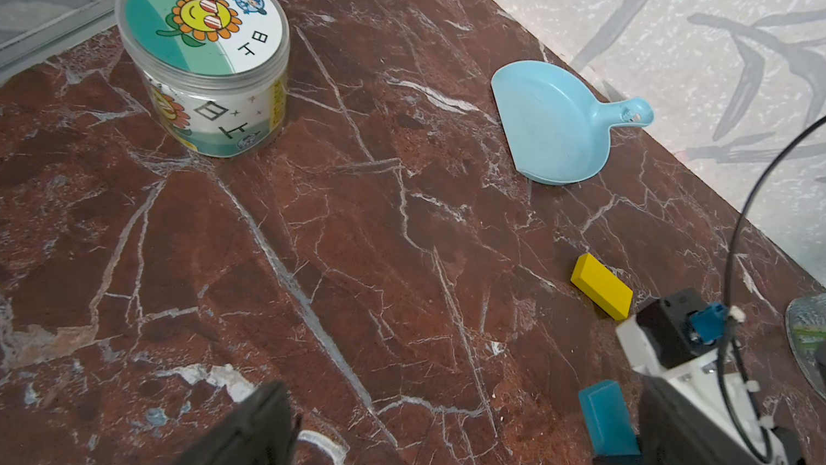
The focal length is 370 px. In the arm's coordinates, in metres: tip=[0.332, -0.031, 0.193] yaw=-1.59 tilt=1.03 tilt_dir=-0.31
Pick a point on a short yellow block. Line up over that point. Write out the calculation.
Short yellow block: at (594, 279)
Spot straight below the gripper: (340, 399)
Gap right in the image ≈ 0.220 m
Gap up in the image ≈ 0.094 m
Image right, in the arm's axes = (cos(yaw), sin(yaw)) = (cos(-1.59), sin(-1.59)) = (-0.019, -1.000)
Image up, in the arm's axes = (-sin(yaw), cos(yaw)) = (1.000, -0.019)
Move = gap right × image right + gap up × image up = 0.220 × (-0.019, -1.000) + 0.094 × (1.000, -0.019) = (0.090, -0.222) m
Target = tip + move = (0.332, -0.031) + (0.090, -0.222) = (0.422, -0.253) m
Distance to move = √(0.090² + (-0.222)²) = 0.240 m
Already lined up (within 0.02 m)? 0.240 ≥ 0.02, so no
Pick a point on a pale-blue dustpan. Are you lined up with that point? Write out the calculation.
Pale-blue dustpan: at (558, 124)
Spot straight below the gripper: (340, 399)
Gap right in the image ≈ 0.209 m
Gap up in the image ≈ 0.268 m
Image right, in the arm's axes = (cos(yaw), sin(yaw)) = (cos(-1.59), sin(-1.59)) = (-0.019, -1.000)
Image up, in the arm's axes = (-sin(yaw), cos(yaw)) = (1.000, -0.019)
Move = gap right × image right + gap up × image up = 0.209 × (-0.019, -1.000) + 0.268 × (1.000, -0.019) = (0.264, -0.214) m
Target = tip + move = (0.332, -0.031) + (0.264, -0.214) = (0.596, -0.245) m
Distance to move = √(0.264² + (-0.214)²) = 0.340 m
Lined up (within 0.02 m)? 0.340 ≥ 0.02, so no
